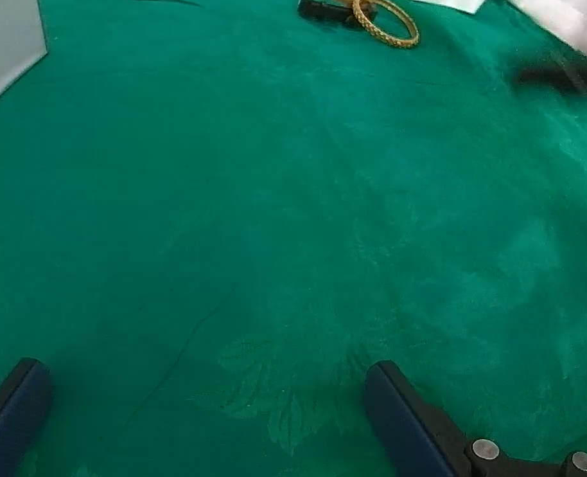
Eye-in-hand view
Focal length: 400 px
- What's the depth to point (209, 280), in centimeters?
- 13 cm from the camera.
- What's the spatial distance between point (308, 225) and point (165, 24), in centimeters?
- It's about 22 cm.
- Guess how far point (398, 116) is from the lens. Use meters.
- Point (398, 116) sits about 0.22 m away.
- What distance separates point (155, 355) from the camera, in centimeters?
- 11 cm, roughly.
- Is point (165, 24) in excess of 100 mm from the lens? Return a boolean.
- True
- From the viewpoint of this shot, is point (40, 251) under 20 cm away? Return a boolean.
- True
